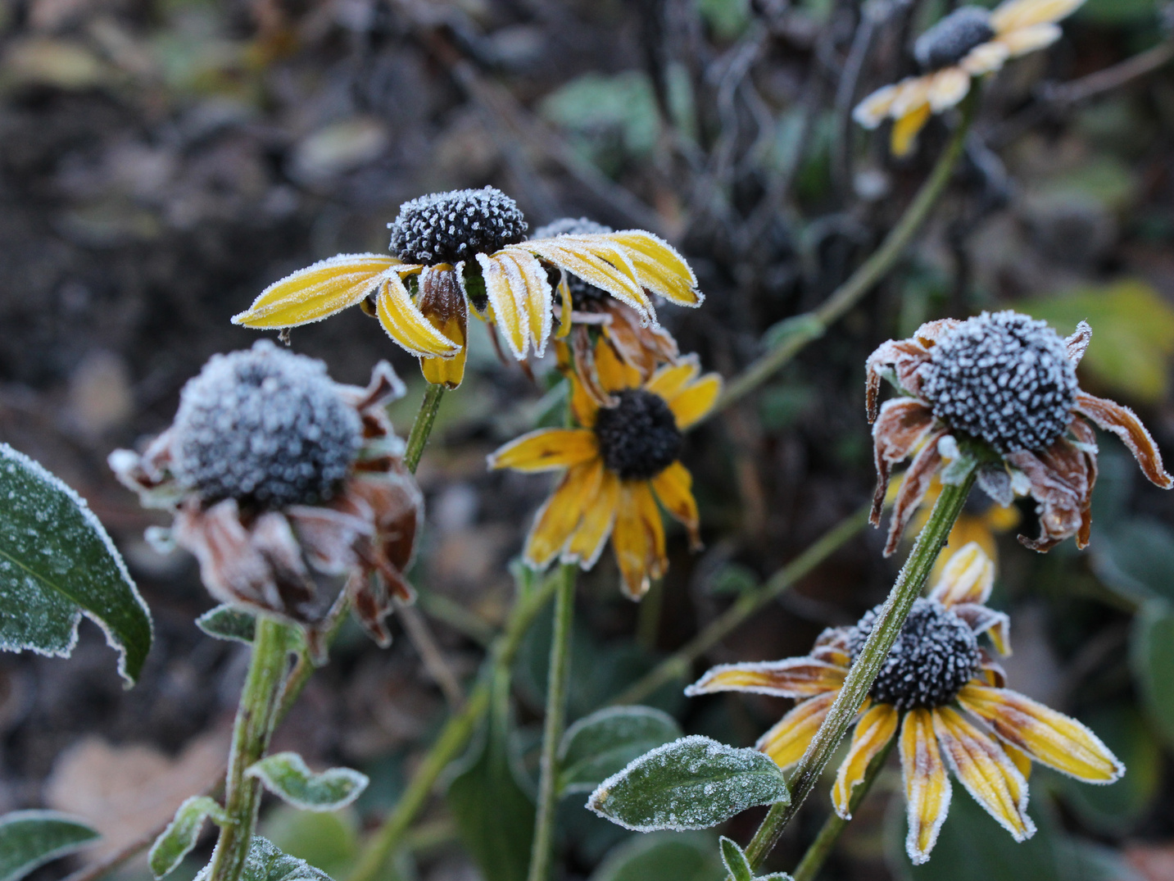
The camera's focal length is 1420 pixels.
- Estimate the distance that separates the brown withered flower head at (286,488) and the flower center disc at (922,657). Answer in inches. Number only.
= 3.0
- Can I get the width of the flower center disc at (922,657) in inches? Number only.
= 0.6
- Am I right that the brown withered flower head at (286,488) is wider than 1.8 inches? Write 1 for yes and 0 for no.
= 0
- What is the length of the black-eyed susan flower at (470,279) at its widest or tallest, whichever is longer in inches? Number only.
= 2.0
